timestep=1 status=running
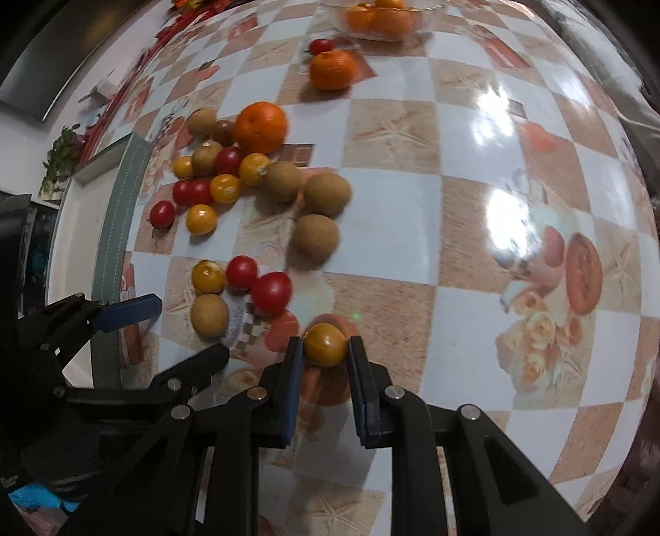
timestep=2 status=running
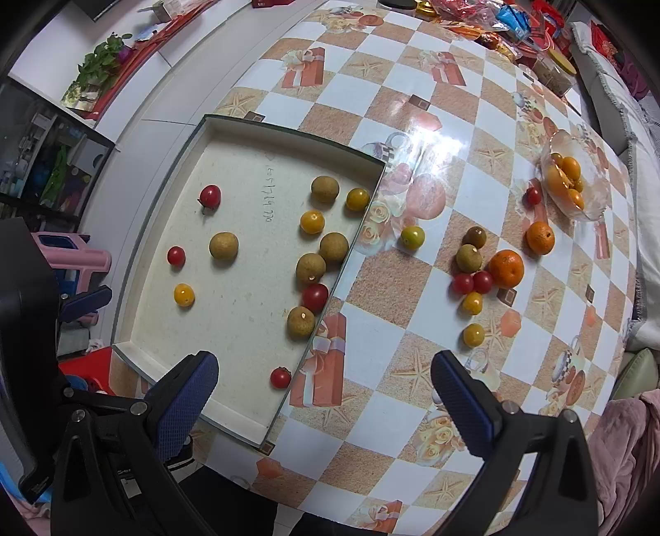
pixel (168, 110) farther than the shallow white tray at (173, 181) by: 68.3 centimeters
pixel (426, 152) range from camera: 23.5 centimeters
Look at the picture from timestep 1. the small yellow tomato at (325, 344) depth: 11.3 centimeters
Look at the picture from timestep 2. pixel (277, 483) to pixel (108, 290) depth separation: 6.2 centimeters
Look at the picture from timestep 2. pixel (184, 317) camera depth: 23.9 centimeters
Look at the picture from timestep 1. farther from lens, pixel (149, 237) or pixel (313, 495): Pixel (149, 237)
